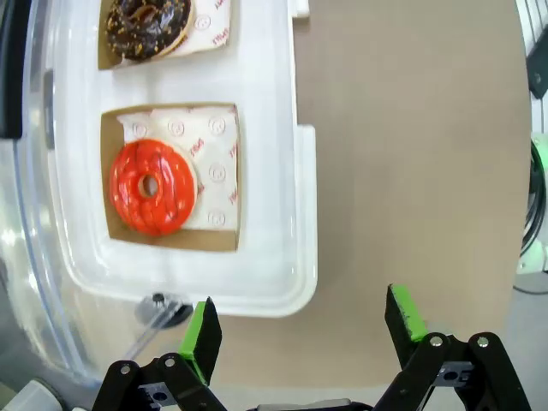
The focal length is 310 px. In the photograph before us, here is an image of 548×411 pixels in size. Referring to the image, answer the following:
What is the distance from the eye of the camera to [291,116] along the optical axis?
268mm

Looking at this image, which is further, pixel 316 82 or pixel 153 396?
pixel 316 82

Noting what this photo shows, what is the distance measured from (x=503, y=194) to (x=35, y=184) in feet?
1.739

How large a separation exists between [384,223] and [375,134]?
86mm

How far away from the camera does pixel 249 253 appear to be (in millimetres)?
289

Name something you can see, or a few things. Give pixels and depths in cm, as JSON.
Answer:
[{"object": "red donut", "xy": [152, 187], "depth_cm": 26.2}]

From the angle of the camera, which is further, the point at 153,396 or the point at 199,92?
the point at 199,92

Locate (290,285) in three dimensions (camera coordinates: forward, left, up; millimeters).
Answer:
(296, -22, -71)

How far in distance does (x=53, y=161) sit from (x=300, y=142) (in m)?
0.261

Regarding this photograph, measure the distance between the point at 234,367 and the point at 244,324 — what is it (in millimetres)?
61

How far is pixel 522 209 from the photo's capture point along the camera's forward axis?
11.21 inches

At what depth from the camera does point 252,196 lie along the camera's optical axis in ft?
0.912

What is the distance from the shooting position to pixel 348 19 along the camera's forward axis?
251mm

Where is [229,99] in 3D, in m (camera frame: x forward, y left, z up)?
(0.256, 0.033, 0.097)

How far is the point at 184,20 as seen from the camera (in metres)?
0.236

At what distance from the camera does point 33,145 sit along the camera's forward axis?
26.7cm

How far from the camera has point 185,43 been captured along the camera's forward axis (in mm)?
243
